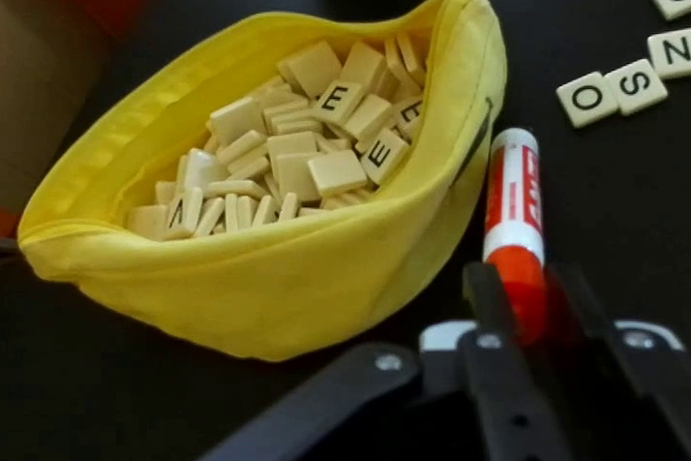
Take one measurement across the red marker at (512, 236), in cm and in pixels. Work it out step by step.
Actual size: about 1.6 cm
Opposite edges: (484, 239), (542, 234)
Size in the image = sqrt((542 - 484)^2 + (239 - 234)^2) = 58 px
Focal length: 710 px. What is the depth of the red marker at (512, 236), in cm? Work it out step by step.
Distance from the camera = focal length * actual size / size in the image = 710 * 1.6 / 58 = 19.6 cm
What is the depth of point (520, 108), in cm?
29.4
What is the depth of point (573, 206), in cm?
27.5
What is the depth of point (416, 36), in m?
0.274
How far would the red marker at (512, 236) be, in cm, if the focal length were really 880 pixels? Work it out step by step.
Distance from the camera = focal length * actual size / size in the image = 880 * 1.6 / 58 = 24.3 cm
